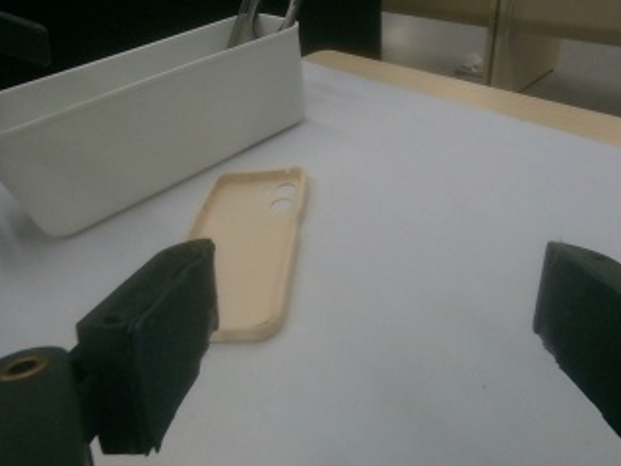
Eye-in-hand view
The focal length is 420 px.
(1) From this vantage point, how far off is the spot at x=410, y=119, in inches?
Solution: 16.6 in.
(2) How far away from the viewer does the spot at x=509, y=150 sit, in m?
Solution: Somewhere near 0.354 m.
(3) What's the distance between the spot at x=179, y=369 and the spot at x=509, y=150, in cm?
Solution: Close to 35.1 cm.
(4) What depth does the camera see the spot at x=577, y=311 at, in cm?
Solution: Roughly 8.1 cm.
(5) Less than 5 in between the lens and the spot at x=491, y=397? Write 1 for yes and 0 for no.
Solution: 0
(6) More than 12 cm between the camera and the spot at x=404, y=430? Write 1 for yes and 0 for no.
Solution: 1
